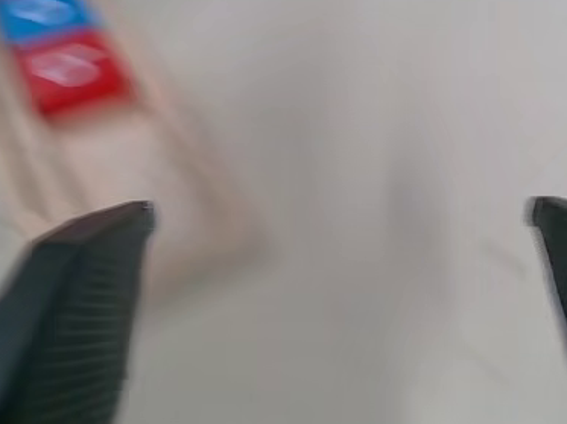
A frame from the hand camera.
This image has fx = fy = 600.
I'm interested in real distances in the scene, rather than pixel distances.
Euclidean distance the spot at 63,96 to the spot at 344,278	0.11 metres.
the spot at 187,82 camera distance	0.22 metres.
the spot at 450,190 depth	0.19 metres.
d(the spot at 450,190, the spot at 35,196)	0.13 metres.
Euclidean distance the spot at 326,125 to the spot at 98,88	0.08 metres.
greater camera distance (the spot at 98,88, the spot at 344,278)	The spot at 98,88.
